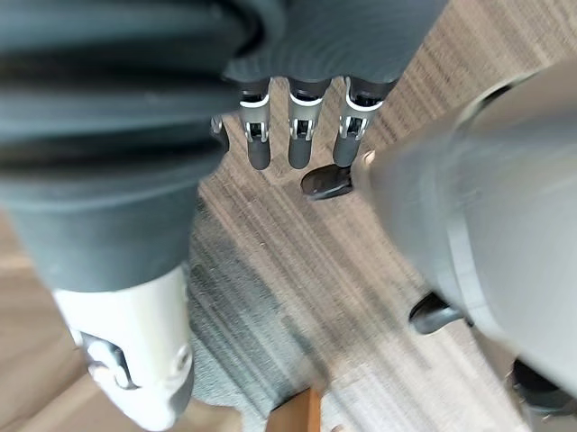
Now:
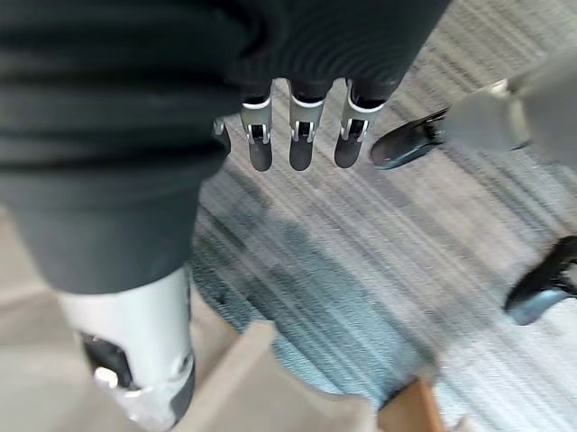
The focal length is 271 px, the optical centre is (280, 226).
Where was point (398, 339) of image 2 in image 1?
[299, 351]
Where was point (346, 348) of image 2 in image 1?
[251, 353]
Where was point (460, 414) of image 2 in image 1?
[337, 423]
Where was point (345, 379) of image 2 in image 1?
[247, 380]
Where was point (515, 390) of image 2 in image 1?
[388, 409]
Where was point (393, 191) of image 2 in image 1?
[317, 219]
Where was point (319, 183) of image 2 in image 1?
[252, 197]
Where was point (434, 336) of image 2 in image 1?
[329, 352]
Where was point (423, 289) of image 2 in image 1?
[327, 310]
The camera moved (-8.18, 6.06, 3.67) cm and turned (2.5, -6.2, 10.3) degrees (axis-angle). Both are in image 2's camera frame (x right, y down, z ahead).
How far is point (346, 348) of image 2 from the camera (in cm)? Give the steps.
In image 1: (251, 353)
Lens distortion: small
Without the rotation = (251, 353) rotated by (-2.5, 6.2, -10.3) degrees = (305, 368)
Disparity in x = 305 - 346 = -41 px
Pixels from centre = 305 - 280 = 25 px
Depth = (focal length * move right - pixels from centre * move ahead) / disparity = (271 * (-8.18) - 25 * 3.67) / (-41) = (-2216.78 - 91.75) / (-41) = -2308.53 / (-41) = 56.3 cm
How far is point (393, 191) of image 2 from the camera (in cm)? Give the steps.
In image 1: (317, 219)
Lens distortion: small
Without the rotation = (317, 219) rotated by (-2.5, 6.2, -10.3) degrees = (346, 221)
Disparity in x = 346 - 393 = -47 px
Pixels from centre = 346 - 280 = 66 px
Depth = (focal length * move right - pixels from centre * move ahead) / disparity = (271 * (-8.18) - 66 * 3.67) / (-47) = (-2216.78 - 242.22) / (-47) = -2459 / (-47) = 52.3 cm
